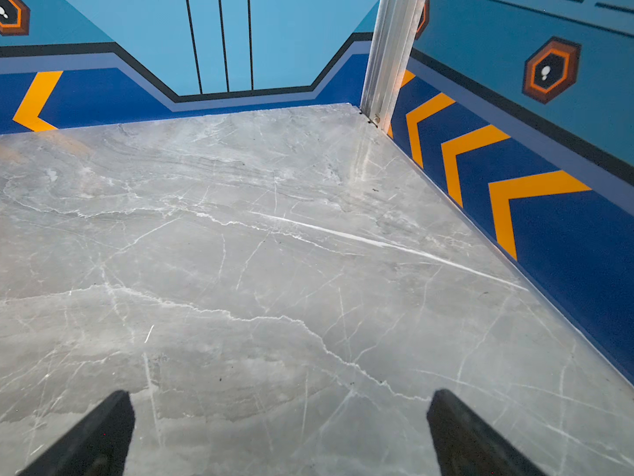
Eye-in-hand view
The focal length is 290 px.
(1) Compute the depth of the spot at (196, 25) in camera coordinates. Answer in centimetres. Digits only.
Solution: 34.5
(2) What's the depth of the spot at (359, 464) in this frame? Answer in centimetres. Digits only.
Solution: 15.4
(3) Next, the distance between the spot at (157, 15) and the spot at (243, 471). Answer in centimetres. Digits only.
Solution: 42.5
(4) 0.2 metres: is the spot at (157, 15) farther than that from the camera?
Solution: yep
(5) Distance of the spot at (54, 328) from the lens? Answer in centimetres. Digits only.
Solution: 17.4
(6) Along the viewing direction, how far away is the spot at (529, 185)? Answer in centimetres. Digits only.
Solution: 30.9
